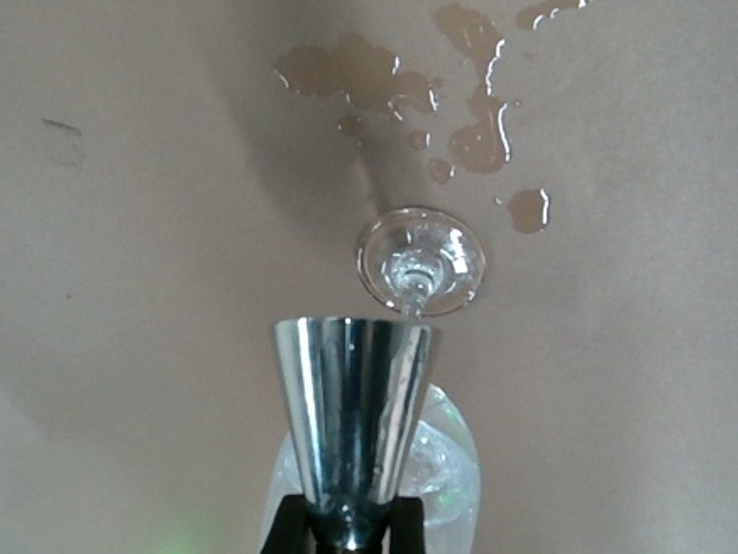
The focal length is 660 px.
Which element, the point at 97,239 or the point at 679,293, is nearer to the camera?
the point at 679,293

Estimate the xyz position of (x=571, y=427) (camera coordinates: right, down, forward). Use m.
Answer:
(0.128, 0.095, 0.405)

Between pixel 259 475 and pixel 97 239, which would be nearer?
pixel 97 239

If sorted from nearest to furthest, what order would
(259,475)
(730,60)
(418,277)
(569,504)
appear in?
(730,60)
(418,277)
(569,504)
(259,475)

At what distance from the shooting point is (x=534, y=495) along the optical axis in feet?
1.488

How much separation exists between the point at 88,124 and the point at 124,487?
33.1 cm

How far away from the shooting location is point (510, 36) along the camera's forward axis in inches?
10.79

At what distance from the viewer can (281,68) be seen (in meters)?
0.301

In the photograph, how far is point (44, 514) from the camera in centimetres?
59.5

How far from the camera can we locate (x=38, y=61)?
12.66 inches

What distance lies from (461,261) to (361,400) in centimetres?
21.2

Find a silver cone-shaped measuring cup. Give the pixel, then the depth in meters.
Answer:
(352, 407), 0.141 meters

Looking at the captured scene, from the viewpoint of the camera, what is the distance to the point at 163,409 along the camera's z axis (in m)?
0.469

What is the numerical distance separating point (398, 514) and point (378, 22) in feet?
0.687

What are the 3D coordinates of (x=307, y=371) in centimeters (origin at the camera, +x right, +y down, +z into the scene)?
(-1.3, 2.1, 14.3)

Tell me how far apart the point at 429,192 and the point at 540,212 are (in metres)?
0.055

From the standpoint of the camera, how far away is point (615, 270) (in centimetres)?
33.1

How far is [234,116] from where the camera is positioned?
0.320 metres
